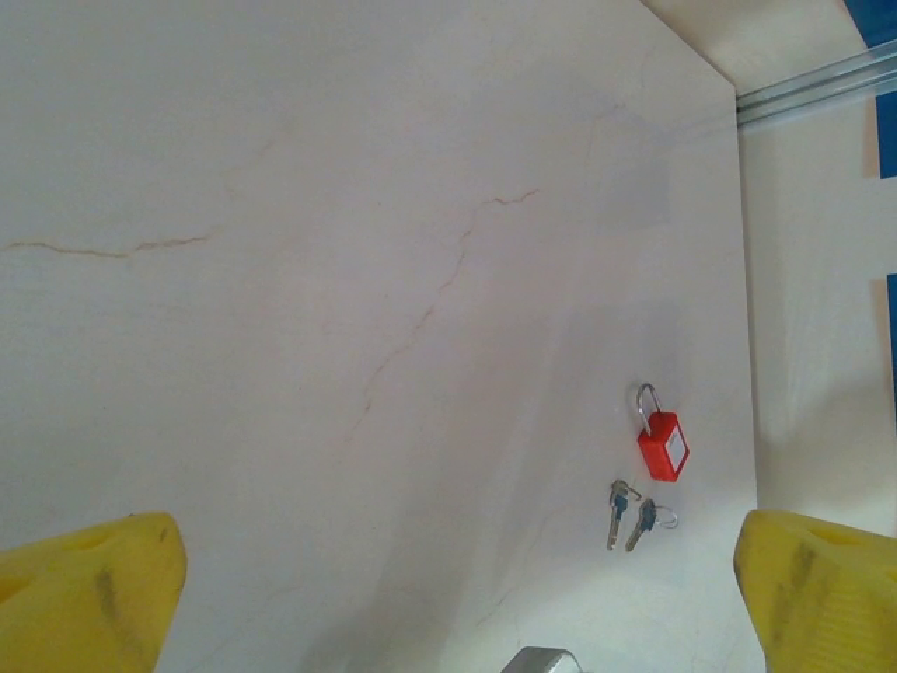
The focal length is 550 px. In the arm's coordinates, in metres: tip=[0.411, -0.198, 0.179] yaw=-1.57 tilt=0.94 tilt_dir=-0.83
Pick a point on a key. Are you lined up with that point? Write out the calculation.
Key: at (649, 508)
Where the gripper would land if lowered straight down: (157, 470)
Offset right in the image ≈ 0.383 m
Offset up in the image ≈ -0.065 m
Image right, in the arm's axes = (cos(yaw), sin(yaw)) = (cos(-1.57), sin(-1.57)) = (0.001, -1.000)
Image up, in the arm's axes = (-sin(yaw), cos(yaw)) = (1.000, 0.001)
Move = offset right * image right + offset up * image up = 0.383 * (0.001, -1.000) + (-0.065) * (1.000, 0.001) = (-0.065, -0.383) m
New position = tip + move = (0.411, -0.198) + (-0.065, -0.383) = (0.346, -0.581) m
Distance to move = sqrt((-0.065)^2 + (-0.383)^2) = 0.388 m
Lined up (within 0.02 m)? 0.388 >= 0.02, so no
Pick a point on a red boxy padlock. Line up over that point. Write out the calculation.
Red boxy padlock: at (662, 440)
Where the gripper would land if lowered straight down: (157, 470)
Offset right in the image ≈ 0.371 m
Offset up in the image ≈ -0.008 m (measured parallel to the ground, though from here the point appears above the landing spot)
Image right, in the arm's axes = (cos(yaw), sin(yaw)) = (cos(-1.57), sin(-1.57)) = (0.001, -1.000)
Image up, in the arm's axes = (-sin(yaw), cos(yaw)) = (1.000, 0.001)
Move = offset right * image right + offset up * image up = 0.371 * (0.001, -1.000) + (-0.008) * (1.000, 0.001) = (-0.008, -0.371) m
New position = tip + move = (0.411, -0.198) + (-0.008, -0.371) = (0.403, -0.569) m
Distance to move = sqrt((-0.008)^2 + (-0.371)^2) = 0.371 m
Lined up to begin with (within 0.02 m)? 0.371 >= 0.02, so no
